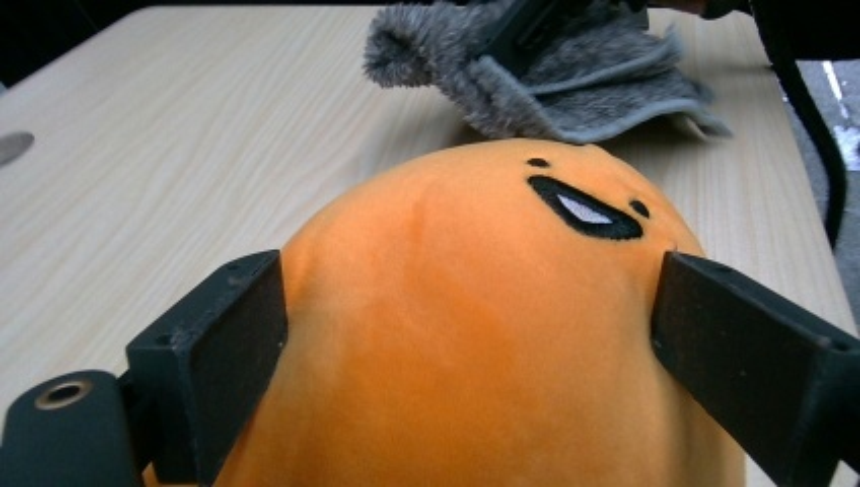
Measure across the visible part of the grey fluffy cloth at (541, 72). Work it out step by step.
True size ≈ 16.3 cm
Edges: (366, 72), (678, 72)
Size in pixels = 678 - 366 = 312 px
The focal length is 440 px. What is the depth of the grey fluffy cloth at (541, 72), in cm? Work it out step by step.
Depth = focal length · true size / size in pixels = 440 · 16.3 / 312 = 23.0 cm
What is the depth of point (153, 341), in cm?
6.1
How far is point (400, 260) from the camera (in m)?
0.103
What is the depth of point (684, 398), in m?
0.093
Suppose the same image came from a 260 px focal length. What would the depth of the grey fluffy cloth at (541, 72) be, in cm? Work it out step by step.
Depth = focal length · true size / size in pixels = 260 · 16.3 / 312 = 13.6 cm
